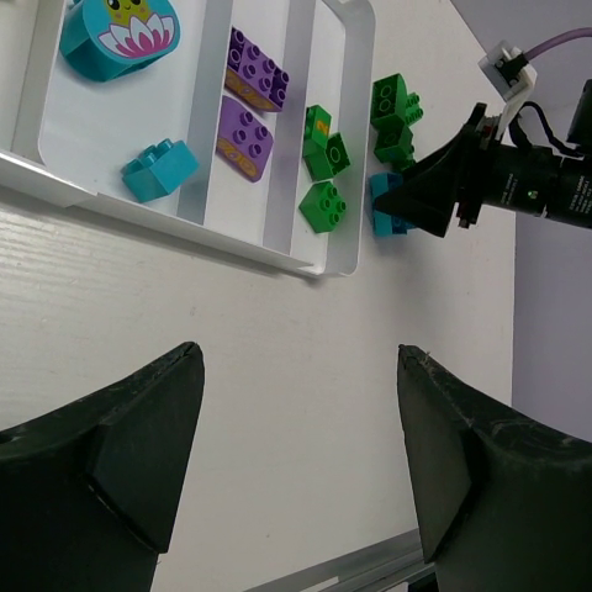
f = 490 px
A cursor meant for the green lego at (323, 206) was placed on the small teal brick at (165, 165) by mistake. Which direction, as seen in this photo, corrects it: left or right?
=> right
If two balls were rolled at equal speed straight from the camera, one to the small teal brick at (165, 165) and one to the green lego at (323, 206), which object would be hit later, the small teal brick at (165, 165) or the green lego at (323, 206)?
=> the green lego
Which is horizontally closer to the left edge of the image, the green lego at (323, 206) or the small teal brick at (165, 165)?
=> the small teal brick
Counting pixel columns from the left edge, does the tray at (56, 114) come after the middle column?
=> no
